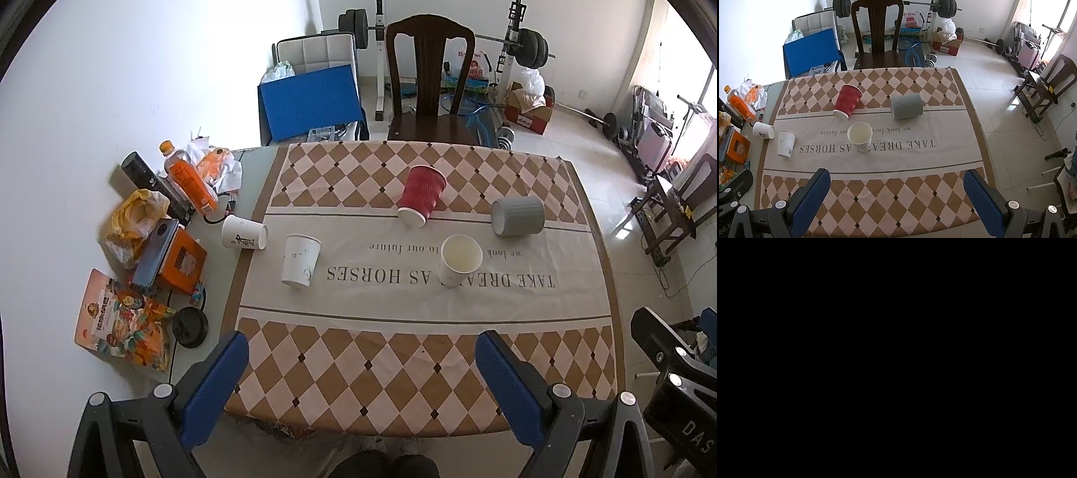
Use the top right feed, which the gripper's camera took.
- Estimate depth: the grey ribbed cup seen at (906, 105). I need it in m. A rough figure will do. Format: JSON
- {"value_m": 0.54}
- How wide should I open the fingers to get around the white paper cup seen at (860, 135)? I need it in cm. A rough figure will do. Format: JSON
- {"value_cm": 8}
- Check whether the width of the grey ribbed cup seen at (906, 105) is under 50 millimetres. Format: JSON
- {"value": false}
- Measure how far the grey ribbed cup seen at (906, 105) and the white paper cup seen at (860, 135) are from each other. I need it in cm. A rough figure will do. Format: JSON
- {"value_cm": 18}
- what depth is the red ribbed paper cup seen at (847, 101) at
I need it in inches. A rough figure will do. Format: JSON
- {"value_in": 22}
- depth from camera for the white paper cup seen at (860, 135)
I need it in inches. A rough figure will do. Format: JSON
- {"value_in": 19}
